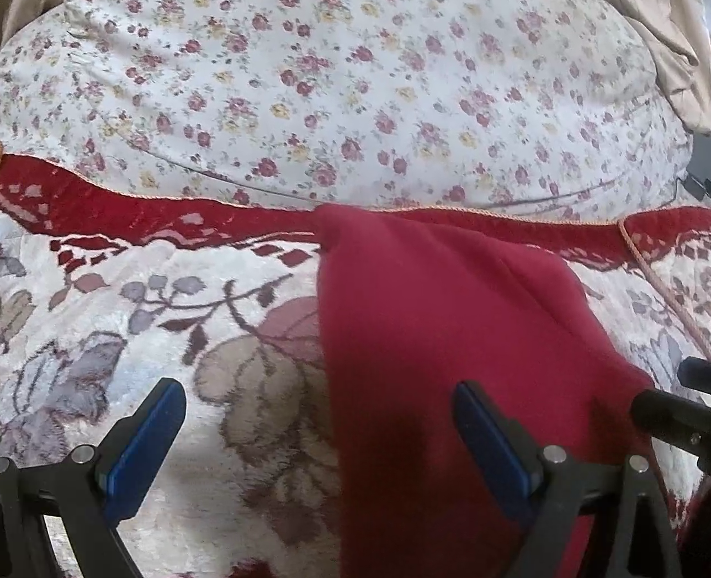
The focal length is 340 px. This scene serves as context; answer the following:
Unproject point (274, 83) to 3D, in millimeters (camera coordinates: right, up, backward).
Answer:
(-104, 279, -389)

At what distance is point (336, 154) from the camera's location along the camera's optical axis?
41.5cm

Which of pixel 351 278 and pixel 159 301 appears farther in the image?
pixel 159 301

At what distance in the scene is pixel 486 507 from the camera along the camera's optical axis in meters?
0.105

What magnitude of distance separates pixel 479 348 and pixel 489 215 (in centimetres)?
36.3

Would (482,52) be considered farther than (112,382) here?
Yes

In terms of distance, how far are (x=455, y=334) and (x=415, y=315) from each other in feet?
0.072

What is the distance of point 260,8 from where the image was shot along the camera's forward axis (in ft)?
1.157

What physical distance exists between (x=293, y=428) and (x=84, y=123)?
52.4cm

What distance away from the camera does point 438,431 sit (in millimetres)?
124

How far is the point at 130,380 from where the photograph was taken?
6.99 inches

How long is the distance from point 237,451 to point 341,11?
52.2 cm

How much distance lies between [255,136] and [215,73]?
0.129 meters

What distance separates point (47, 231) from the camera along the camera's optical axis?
0.925 ft

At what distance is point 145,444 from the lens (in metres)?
0.072

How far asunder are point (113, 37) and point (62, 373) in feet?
1.724

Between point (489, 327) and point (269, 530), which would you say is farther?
point (489, 327)

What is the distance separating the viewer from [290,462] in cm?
15.8

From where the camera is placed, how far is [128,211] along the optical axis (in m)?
0.365

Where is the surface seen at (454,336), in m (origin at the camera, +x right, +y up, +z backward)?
(0.047, -0.022, -0.156)

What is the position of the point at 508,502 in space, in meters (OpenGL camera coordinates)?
(0.041, -0.054, -0.068)

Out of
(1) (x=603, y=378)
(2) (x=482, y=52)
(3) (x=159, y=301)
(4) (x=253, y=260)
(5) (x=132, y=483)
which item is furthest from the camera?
(2) (x=482, y=52)

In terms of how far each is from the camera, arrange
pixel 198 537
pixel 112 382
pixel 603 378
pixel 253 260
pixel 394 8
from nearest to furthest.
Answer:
pixel 198 537 → pixel 603 378 → pixel 112 382 → pixel 253 260 → pixel 394 8
